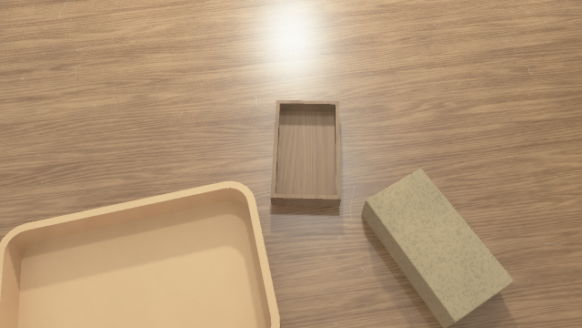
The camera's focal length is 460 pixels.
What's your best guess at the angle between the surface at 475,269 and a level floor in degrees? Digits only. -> 0
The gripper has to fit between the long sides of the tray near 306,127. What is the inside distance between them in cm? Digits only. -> 6.4
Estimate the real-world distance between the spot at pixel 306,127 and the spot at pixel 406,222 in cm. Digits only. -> 16.5
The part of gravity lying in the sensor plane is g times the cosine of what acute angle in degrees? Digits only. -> 62
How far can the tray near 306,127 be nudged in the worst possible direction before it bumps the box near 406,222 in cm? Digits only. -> 2.4
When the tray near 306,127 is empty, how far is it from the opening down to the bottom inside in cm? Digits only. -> 1.6
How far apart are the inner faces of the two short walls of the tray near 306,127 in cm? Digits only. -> 11.5
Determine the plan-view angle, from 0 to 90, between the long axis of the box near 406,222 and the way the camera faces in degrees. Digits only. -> 29
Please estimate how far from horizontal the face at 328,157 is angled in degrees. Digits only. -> 0
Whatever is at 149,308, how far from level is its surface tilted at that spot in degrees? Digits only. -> 0
